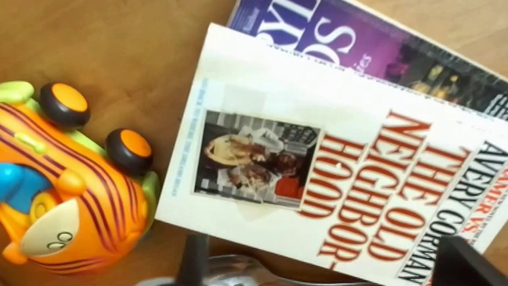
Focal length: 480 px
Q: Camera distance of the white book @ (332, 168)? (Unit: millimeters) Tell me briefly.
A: The camera is 245 mm from the white book @ (332, 168).
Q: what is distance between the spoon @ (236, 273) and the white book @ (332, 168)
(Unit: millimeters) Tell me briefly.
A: It's about 115 mm.
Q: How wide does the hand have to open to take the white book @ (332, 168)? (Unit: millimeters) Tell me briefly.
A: Around 107 mm across.
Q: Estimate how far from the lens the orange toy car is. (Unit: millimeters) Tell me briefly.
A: It's 244 mm away.
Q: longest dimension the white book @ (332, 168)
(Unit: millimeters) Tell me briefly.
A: Maybe 178 mm.
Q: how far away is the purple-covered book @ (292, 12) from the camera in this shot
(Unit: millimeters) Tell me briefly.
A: 222 mm, roughly.
